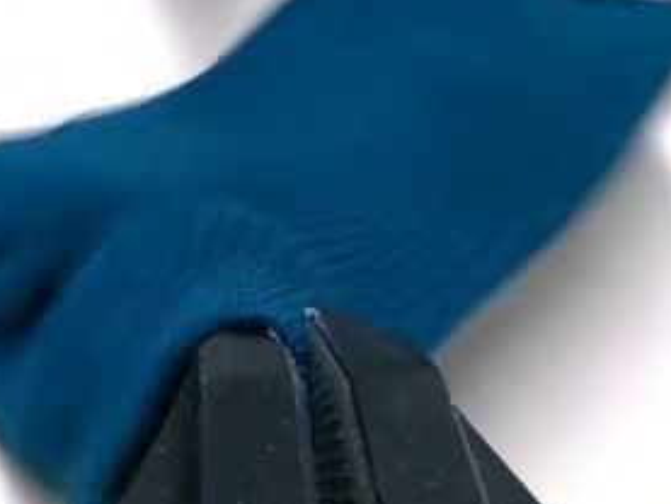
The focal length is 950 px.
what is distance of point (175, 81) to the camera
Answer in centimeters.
20.6 centimeters
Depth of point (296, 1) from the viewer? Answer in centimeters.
20.0 centimeters
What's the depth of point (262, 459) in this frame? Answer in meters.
0.068 meters
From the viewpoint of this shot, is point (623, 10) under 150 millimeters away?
no
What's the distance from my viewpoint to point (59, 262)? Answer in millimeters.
129 millimeters
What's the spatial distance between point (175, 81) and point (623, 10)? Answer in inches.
3.7 inches
